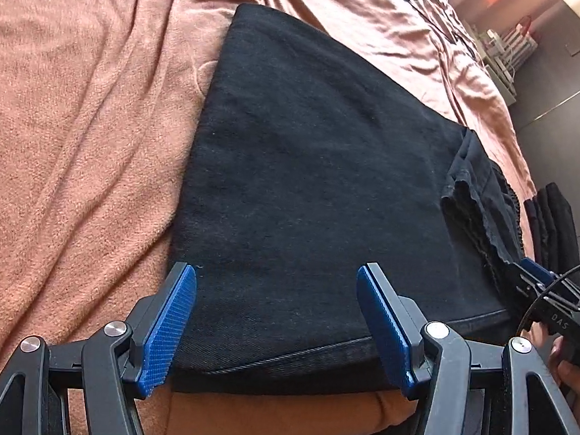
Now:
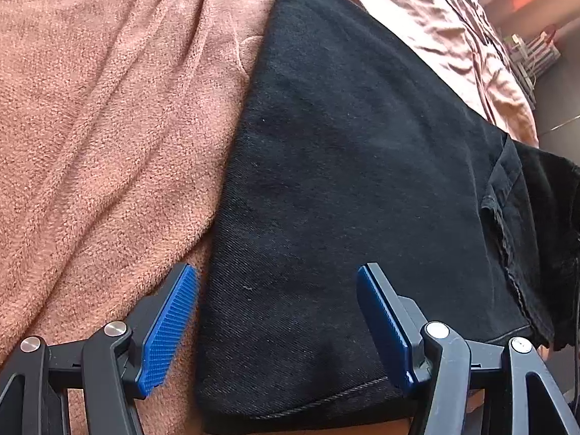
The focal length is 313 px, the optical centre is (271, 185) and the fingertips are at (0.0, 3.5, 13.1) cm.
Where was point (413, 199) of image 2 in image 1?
[362, 193]
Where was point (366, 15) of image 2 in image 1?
[314, 31]
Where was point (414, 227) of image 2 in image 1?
[364, 218]
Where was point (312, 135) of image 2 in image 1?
[259, 143]
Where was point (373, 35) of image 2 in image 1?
[321, 48]
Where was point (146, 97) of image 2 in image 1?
[119, 122]
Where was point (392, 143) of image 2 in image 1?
[341, 144]
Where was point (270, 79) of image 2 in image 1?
[219, 98]
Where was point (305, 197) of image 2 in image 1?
[252, 194]
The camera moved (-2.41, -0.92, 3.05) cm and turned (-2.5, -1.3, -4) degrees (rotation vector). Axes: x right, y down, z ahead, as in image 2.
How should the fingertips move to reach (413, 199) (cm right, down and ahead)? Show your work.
In image 1: (362, 193)
Lens distortion: too large to triangulate
Depth ≈ 18.8 cm
Right of the camera ≈ 9.2 cm
Down from the camera ≈ 0.9 cm
Offset = (right, down, depth) − fingertips = (9.2, 0.9, 18.8) − (0.0, 3.5, 13.1) = (9.2, -2.6, 5.7) cm
Between the fingers? no
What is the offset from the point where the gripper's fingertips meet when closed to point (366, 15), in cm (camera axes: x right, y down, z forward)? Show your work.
In image 1: (314, 31)
Lens distortion: too large to triangulate
Depth ≈ 23.3 cm
Right of the camera ≈ 8.2 cm
Down from the camera ≈ -14.7 cm
Offset = (right, down, depth) − fingertips = (8.2, -14.7, 23.3) − (0.0, 3.5, 13.1) = (8.2, -18.2, 10.2) cm
Between the fingers? no
